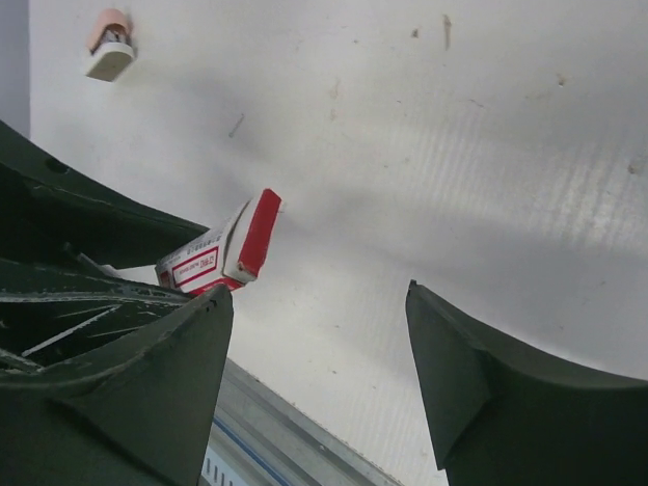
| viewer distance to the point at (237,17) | 27.5cm |
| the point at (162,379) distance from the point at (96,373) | 1.9cm |
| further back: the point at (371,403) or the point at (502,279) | the point at (371,403) |
